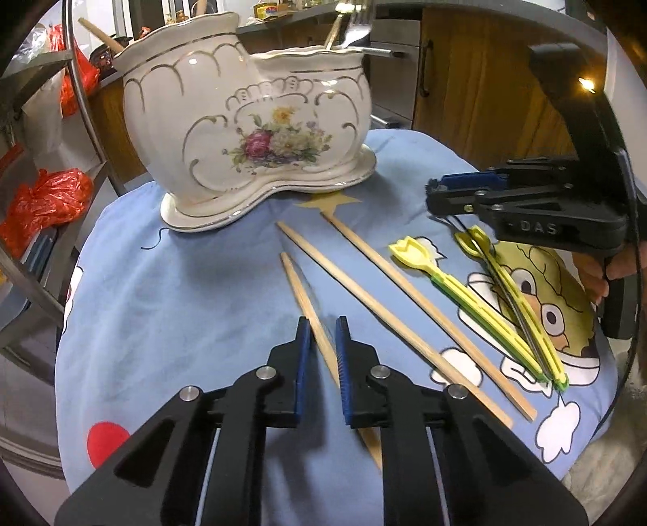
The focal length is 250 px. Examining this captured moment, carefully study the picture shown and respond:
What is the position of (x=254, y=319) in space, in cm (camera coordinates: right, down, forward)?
(-3.6, 2.9, 13.0)

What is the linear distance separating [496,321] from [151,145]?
22.4cm

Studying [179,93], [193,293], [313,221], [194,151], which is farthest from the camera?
[313,221]

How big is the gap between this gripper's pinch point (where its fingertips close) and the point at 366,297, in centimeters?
3.1

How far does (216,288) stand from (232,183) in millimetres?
68

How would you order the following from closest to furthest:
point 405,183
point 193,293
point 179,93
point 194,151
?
point 179,93 → point 194,151 → point 193,293 → point 405,183

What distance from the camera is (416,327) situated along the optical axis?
124 millimetres

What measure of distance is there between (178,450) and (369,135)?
312mm

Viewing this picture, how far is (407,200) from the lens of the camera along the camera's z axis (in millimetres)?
191

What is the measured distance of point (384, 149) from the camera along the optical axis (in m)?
0.246

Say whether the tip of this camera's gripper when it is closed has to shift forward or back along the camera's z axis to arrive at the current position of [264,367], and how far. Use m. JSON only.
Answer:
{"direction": "back", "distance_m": 0.050}

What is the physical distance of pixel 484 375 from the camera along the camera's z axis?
0.103 metres

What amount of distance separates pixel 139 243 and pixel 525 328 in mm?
288

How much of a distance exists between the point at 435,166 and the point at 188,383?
0.909 feet

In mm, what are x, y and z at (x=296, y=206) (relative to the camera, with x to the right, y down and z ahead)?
(-19, -46, 189)

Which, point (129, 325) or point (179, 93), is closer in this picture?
point (179, 93)

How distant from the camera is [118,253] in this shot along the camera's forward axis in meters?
0.158

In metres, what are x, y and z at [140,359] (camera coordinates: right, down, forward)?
(-0.106, 0.055, 0.111)

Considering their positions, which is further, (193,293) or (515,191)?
(193,293)

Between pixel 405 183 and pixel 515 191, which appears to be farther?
pixel 405 183

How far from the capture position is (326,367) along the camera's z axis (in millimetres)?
113

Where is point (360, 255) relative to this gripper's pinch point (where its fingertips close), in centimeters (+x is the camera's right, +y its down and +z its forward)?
(2.6, -4.1, 2.6)

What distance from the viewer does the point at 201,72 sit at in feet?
0.287

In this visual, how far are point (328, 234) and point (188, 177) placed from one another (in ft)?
0.326

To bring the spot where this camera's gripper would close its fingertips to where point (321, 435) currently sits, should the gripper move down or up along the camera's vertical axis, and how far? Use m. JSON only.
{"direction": "down", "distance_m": 0.041}

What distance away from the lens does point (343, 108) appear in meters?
0.130

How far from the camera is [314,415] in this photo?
0.098m
